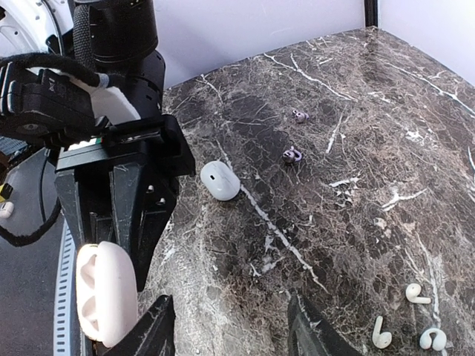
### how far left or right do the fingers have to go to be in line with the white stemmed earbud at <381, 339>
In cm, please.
Should be 13.5 cm to the right.

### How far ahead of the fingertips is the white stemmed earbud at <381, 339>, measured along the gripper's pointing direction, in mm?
I'd say 28 mm.

